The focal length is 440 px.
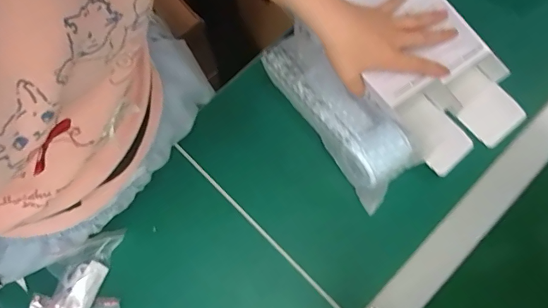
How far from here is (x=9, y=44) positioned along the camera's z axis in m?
0.188

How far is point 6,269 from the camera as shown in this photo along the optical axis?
1.433ft

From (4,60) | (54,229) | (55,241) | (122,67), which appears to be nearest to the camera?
(4,60)

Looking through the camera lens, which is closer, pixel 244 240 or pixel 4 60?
pixel 4 60

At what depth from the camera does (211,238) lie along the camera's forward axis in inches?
20.35

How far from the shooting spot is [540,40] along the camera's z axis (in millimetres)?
565

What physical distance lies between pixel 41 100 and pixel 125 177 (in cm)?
18.4

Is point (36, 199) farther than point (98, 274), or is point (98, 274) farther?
point (98, 274)

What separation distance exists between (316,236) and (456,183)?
16.9 cm

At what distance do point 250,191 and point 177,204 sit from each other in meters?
0.087

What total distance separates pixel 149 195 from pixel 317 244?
0.204 m

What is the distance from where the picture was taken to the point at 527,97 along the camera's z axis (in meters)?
0.541

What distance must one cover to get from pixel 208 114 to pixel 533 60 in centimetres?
41.8

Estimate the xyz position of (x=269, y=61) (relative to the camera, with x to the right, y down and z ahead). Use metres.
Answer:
(-0.005, -0.100, 0.475)

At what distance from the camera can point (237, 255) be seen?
1.694 feet

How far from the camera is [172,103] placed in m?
0.458

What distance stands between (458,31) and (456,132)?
118mm

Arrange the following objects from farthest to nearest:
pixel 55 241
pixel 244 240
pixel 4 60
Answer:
pixel 244 240
pixel 55 241
pixel 4 60

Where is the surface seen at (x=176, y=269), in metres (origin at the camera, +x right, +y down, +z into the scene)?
(-0.111, 0.131, 0.498)

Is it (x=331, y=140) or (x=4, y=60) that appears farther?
(x=331, y=140)

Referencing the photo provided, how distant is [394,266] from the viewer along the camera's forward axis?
0.486 m

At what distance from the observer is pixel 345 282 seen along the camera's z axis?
1.630 feet

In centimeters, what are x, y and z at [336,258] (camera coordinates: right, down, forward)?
(7.2, 12.0, 50.6)
